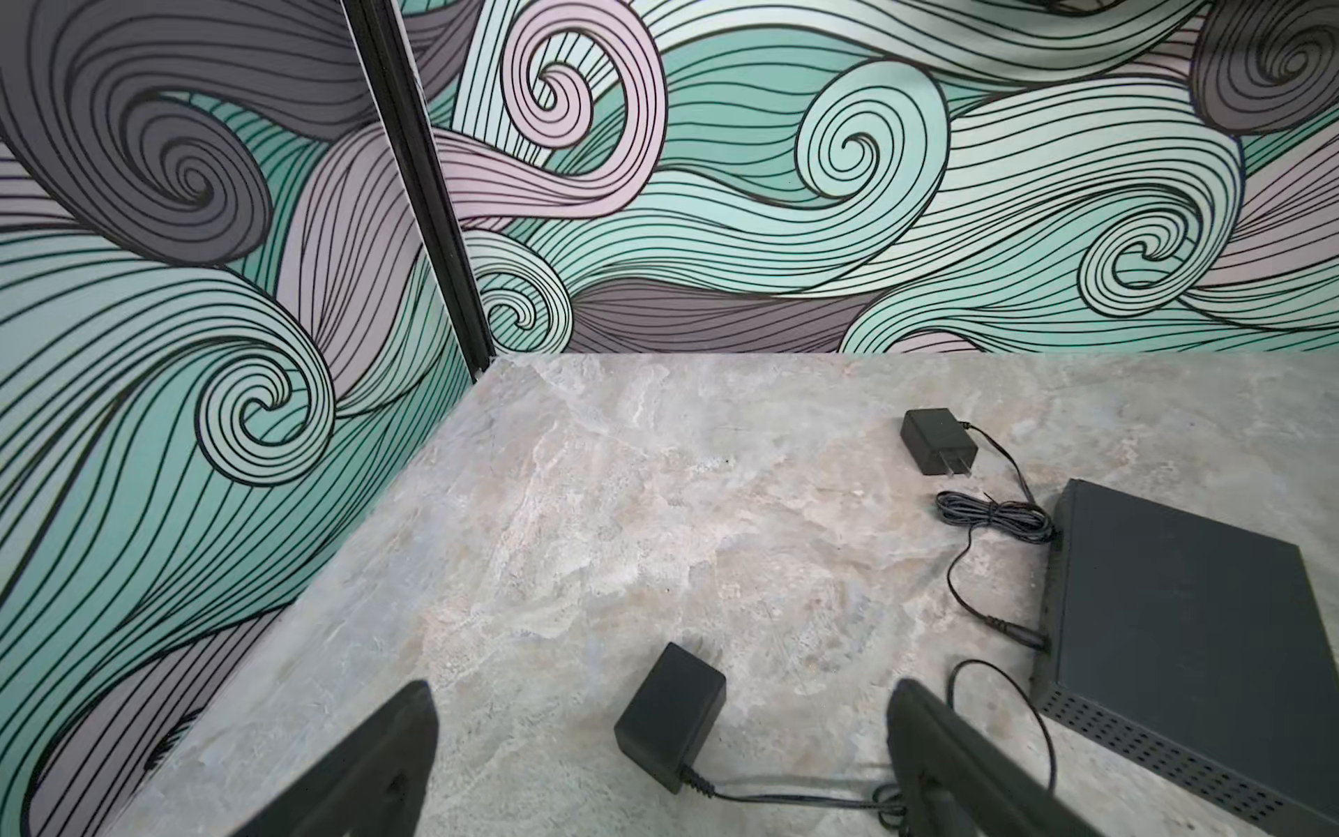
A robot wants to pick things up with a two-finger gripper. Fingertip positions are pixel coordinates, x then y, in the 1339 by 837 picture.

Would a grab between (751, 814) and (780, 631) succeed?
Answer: No

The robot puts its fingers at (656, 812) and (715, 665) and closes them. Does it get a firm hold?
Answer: Yes

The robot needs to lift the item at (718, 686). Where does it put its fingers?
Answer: [[616, 690], [739, 762]]

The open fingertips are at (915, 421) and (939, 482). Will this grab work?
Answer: Yes

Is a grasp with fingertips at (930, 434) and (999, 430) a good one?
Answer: No

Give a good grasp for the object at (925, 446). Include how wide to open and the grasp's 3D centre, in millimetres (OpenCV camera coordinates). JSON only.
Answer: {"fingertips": [[896, 425], [977, 477]], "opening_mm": 75, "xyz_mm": [223, 15, 381]}

